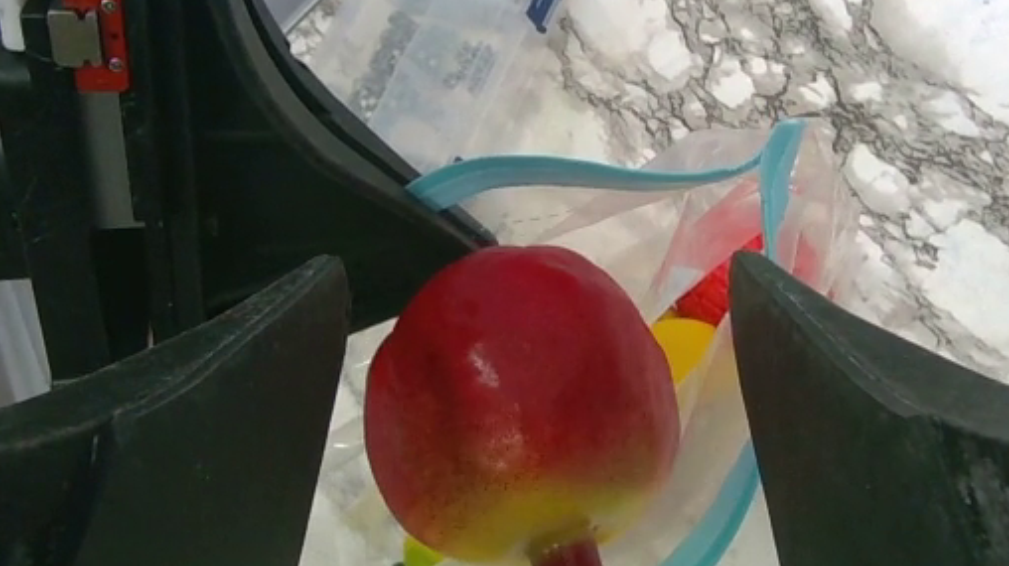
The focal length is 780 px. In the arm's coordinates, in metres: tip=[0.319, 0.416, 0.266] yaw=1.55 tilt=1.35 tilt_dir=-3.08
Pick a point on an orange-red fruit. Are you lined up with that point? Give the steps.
Orange-red fruit: at (525, 424)
Going straight down, the gripper lands at: (594, 319)
Error right in the picture: about -0.013 m
Error up in the picture: about -0.024 m
Picture right, in the arm's axes = (cos(yaw), sin(yaw)) = (cos(1.55), sin(1.55)) = (0.021, 1.000)
Picture up, in the arm's axes = (-sin(yaw), cos(yaw)) = (-1.000, 0.021)
Move = error right * picture right + error up * picture up = -0.013 * (0.021, 1.000) + (-0.024) * (-1.000, 0.021) = (0.024, -0.014) m
Target = tip + move = (0.319, 0.416) + (0.024, -0.014) = (0.343, 0.402) m
Length of the move = sqrt(0.024^2 + (-0.014)^2) = 0.028 m
Lined up (within 0.02 m)? 0.028 >= 0.02, so no
